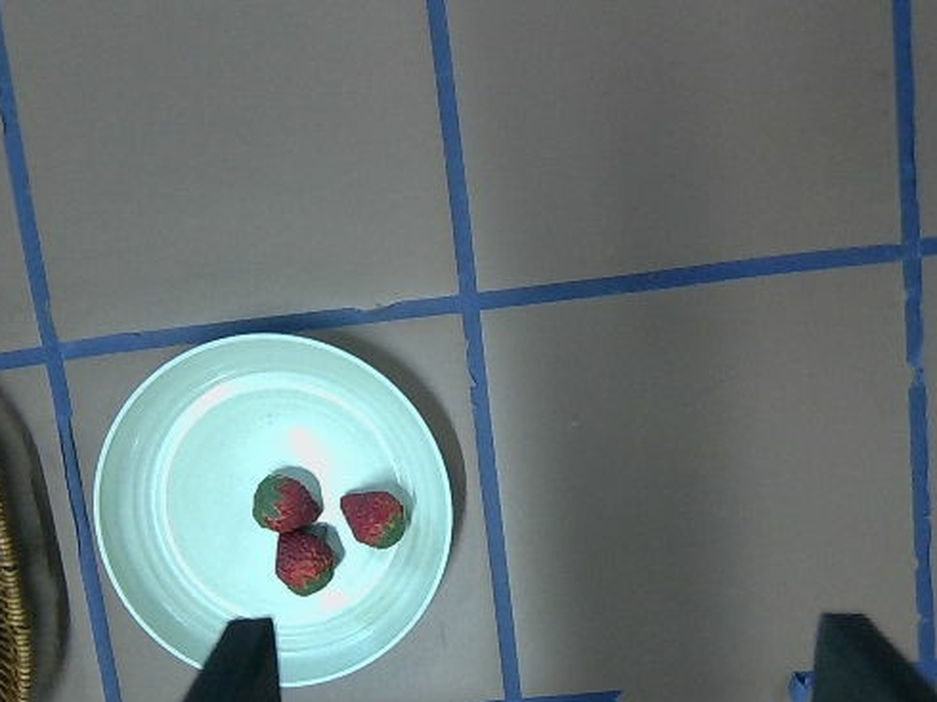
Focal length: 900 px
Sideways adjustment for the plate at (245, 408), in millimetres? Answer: Probably 149 mm to the left.
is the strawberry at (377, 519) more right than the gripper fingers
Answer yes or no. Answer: No
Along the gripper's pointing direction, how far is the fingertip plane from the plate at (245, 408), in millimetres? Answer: 337 mm.
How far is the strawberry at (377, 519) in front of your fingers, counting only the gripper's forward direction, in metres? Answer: 0.309 m more.
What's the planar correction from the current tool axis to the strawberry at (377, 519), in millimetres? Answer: Shift 73 mm to the left and 77 mm down.
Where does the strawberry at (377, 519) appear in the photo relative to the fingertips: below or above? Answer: In the photo, the strawberry at (377, 519) is above the fingertips.
